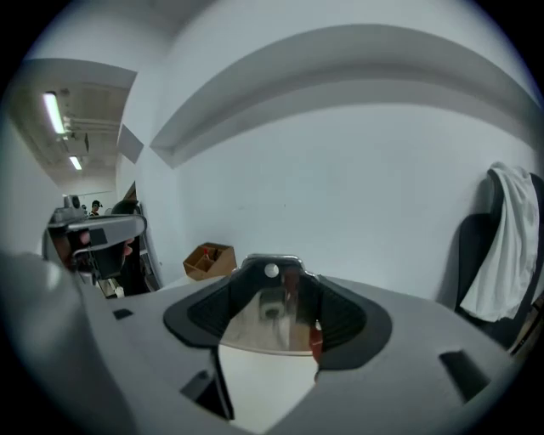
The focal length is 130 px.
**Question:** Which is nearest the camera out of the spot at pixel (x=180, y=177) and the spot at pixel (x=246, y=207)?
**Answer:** the spot at pixel (x=246, y=207)

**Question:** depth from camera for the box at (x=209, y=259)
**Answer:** 0.487 m

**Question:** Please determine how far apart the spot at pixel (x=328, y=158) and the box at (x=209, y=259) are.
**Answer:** 0.572 m

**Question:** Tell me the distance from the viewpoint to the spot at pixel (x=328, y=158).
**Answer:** 0.339 m

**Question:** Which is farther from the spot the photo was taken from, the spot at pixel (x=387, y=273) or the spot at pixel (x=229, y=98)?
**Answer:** the spot at pixel (x=229, y=98)

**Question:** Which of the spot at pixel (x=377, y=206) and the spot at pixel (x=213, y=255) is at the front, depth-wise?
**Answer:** the spot at pixel (x=377, y=206)

